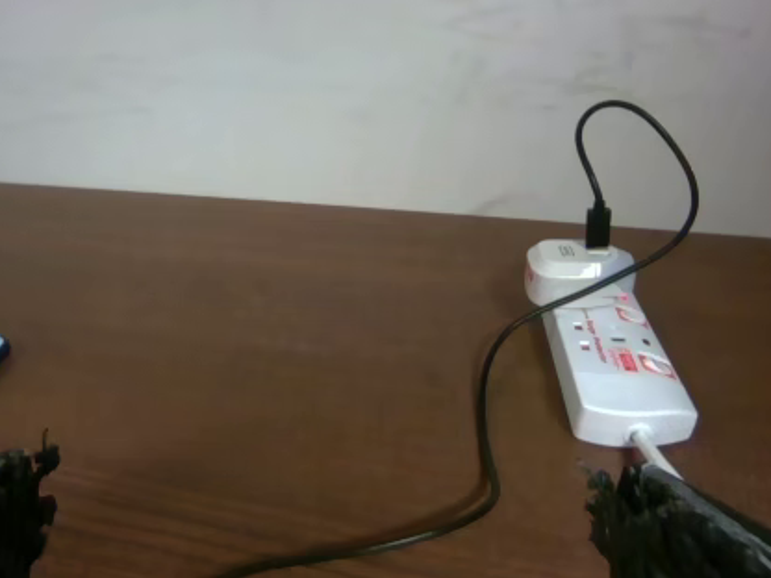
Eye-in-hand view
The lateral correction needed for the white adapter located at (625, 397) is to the right.
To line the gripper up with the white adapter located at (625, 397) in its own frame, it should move 166 millimeters to the right and 138 millimeters down.
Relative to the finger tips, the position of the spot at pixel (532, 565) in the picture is lower.
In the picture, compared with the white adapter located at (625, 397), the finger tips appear lower.
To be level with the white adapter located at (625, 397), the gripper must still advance 207 millimeters.
